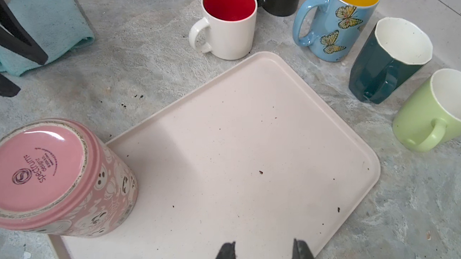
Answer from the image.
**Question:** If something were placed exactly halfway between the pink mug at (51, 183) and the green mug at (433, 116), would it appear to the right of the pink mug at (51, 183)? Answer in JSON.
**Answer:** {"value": "yes"}

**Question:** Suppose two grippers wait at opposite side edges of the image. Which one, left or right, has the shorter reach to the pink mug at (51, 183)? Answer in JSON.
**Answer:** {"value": "left"}

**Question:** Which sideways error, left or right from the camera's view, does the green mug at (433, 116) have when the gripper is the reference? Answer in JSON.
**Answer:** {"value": "right"}

